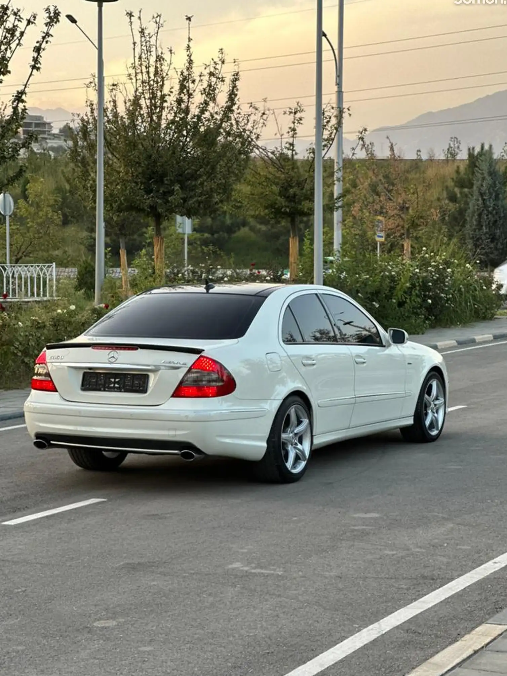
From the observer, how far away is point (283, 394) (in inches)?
366

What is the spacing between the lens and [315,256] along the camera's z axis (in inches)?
995

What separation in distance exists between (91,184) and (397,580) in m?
26.8

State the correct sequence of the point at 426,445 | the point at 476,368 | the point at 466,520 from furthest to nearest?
the point at 476,368 > the point at 426,445 > the point at 466,520

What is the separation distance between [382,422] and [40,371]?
312 centimetres

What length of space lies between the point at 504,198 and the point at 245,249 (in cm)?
1665

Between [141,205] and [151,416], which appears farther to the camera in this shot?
[141,205]

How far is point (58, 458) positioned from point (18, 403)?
4.19 m

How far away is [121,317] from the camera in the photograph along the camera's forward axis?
32.2ft

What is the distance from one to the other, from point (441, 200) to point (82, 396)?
59284 mm

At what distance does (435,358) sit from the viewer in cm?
1190

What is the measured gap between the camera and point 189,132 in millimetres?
30279

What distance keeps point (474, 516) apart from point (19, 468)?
4.06m

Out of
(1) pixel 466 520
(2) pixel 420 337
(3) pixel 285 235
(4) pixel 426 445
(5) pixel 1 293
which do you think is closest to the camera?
(1) pixel 466 520

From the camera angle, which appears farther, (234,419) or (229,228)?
(229,228)

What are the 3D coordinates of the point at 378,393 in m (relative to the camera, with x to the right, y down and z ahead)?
(1.08, 0.48, 10.79)

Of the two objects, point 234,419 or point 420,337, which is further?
point 420,337

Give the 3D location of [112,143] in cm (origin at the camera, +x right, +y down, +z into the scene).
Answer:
(-350, -482, 3100)

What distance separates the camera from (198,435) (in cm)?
872

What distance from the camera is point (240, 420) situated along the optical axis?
893 cm

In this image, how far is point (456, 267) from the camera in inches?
1260

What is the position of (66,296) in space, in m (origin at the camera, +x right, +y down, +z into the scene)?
(-3.31, -0.74, 22.16)

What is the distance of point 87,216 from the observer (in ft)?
225
